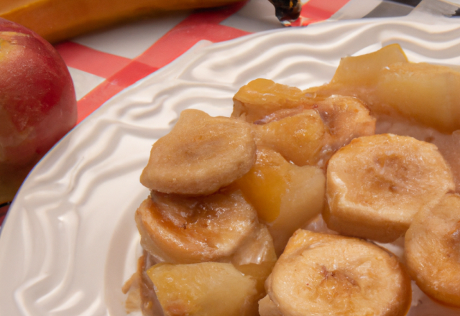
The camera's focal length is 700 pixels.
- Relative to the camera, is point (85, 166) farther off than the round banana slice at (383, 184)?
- Yes
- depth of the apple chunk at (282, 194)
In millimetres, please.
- 162 millimetres
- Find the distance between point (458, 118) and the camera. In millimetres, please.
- 174 millimetres
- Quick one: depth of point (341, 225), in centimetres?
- 16.1 centimetres
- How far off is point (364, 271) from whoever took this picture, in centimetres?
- 14.8 centimetres
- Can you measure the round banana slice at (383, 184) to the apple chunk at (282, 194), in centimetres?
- 2.3 centimetres
